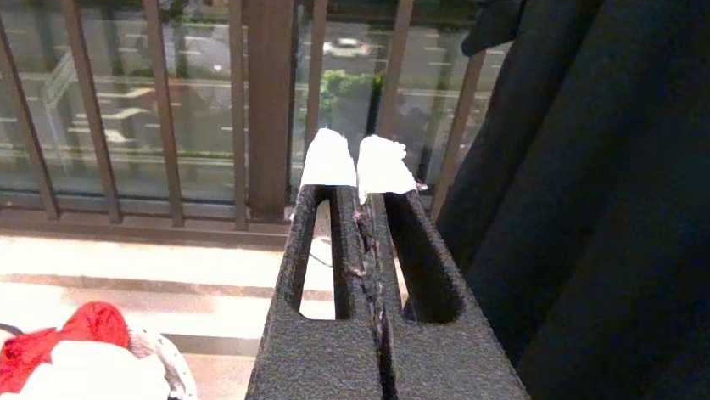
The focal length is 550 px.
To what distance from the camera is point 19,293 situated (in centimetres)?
112.9

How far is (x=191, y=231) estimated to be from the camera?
110.5 cm

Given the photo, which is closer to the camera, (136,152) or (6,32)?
(6,32)

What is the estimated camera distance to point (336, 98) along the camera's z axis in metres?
0.93

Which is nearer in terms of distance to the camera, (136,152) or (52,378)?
(52,378)

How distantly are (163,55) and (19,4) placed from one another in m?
0.23

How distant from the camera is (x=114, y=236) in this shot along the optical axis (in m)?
1.10

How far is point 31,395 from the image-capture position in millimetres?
763

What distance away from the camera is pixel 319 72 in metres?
0.89

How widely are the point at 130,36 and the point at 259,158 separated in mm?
311

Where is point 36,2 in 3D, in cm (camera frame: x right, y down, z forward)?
(-48.4, -30.1, 78.8)

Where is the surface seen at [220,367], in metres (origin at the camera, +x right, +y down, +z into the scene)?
(-0.306, 0.376, 1.247)

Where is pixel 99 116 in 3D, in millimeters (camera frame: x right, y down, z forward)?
(-452, -147, 938)

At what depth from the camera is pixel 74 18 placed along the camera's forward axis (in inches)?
31.80

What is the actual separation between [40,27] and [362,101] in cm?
53.1

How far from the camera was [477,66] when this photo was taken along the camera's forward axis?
35.67 inches

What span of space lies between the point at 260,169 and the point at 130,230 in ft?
1.01

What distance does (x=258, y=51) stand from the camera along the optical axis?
0.86 metres

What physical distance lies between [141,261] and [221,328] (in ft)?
0.80

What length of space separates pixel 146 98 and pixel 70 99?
0.435ft
